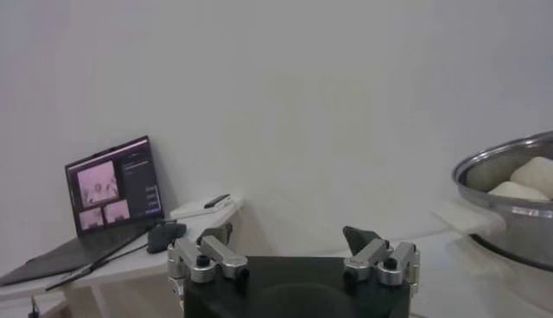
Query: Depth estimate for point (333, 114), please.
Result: 71.0 cm.
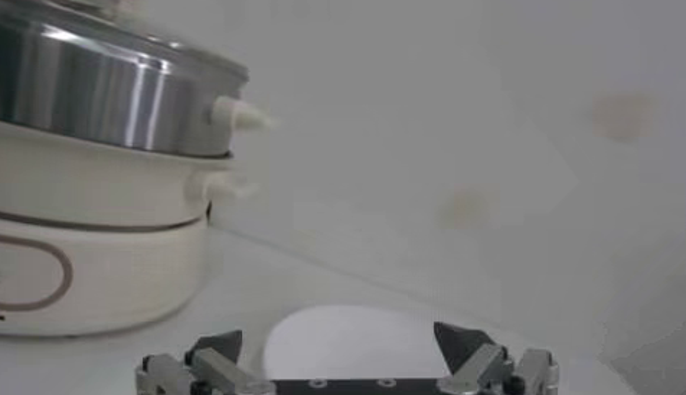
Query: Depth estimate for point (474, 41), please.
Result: 66.3 cm.
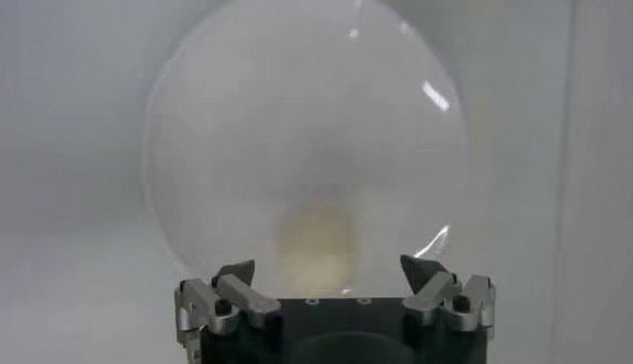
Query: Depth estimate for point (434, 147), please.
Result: 38.2 cm.
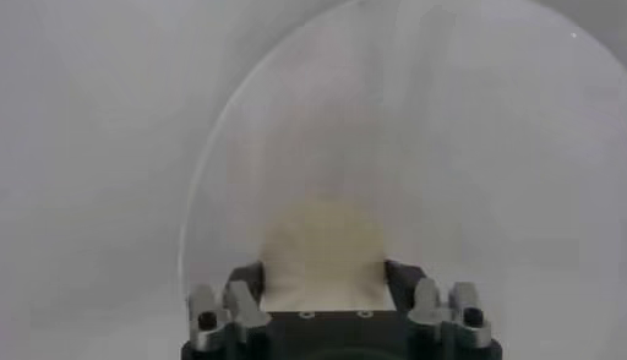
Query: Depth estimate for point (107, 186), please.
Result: 22.6 cm.
